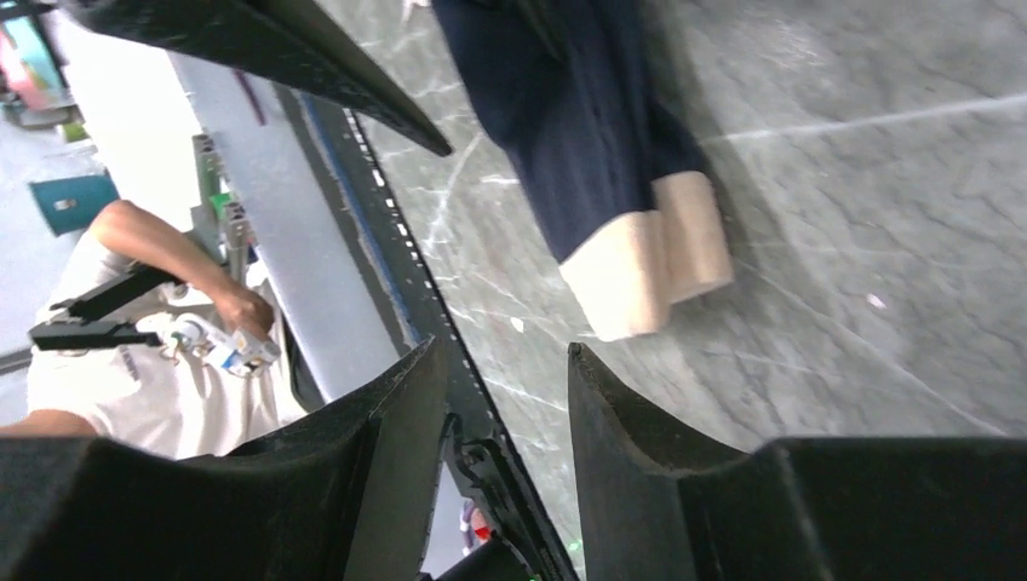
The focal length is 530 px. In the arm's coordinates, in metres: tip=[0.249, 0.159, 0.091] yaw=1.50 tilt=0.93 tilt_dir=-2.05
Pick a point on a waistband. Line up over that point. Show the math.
Waistband: pixel (648, 265)
Where the gripper would land: (600, 305)
Error right in the picture ≈ 0.013 m
Error up in the picture ≈ 0.018 m
Picture right, in the arm's axes = (cos(yaw), sin(yaw)) = (cos(1.50), sin(1.50)) = (0.071, 0.997)
Picture up, in the arm's axes = (-sin(yaw), cos(yaw)) = (-0.997, 0.071)
Move = error right · picture right + error up · picture up = 0.013 · (0.071, 0.997) + 0.018 · (-0.997, 0.071) = (-0.017, 0.014) m
New position = tip + move = (0.249, 0.159) + (-0.017, 0.014) = (0.232, 0.173) m
Length of the move = √((-0.017)² + 0.014²) = 0.022 m
Lined up to begin with (within 0.02 m)? 0.022 ≥ 0.02, so no
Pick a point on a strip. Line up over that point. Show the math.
Strip: pixel (581, 133)
Where the gripper would land: (600, 305)
Error right in the picture ≈ -0.027 m
Error up in the picture ≈ 0.047 m
Picture right, in the arm's axes = (cos(yaw), sin(yaw)) = (cos(1.50), sin(1.50)) = (0.071, 0.997)
Picture up, in the arm's axes = (-sin(yaw), cos(yaw)) = (-0.997, 0.071)
Move = error right · picture right + error up · picture up = -0.027 · (0.071, 0.997) + 0.047 · (-0.997, 0.071) = (-0.049, -0.024) m
New position = tip + move = (0.249, 0.159) + (-0.049, -0.024) = (0.200, 0.135) m
Length of the move = √((-0.049)² + (-0.024)²) = 0.055 m
Lined up to begin with (within 0.02 m)? 0.055 ≥ 0.02, so no
